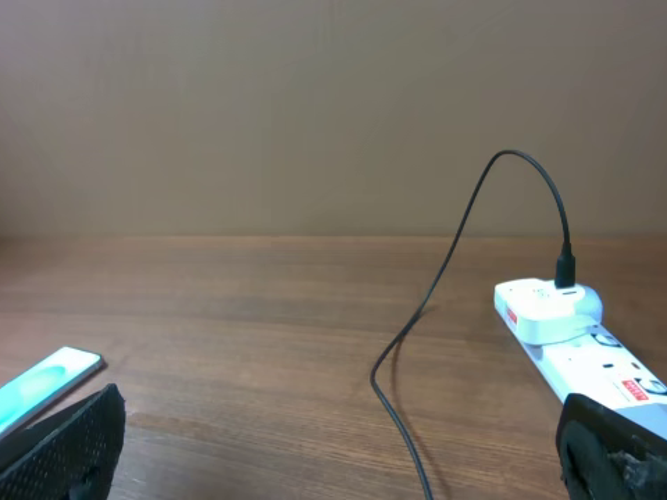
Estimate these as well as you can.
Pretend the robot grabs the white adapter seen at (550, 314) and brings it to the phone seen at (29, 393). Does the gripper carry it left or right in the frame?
Left.
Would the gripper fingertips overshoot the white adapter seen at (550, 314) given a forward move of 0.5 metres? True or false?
True.
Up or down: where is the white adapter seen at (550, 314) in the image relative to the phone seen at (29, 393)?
Up.
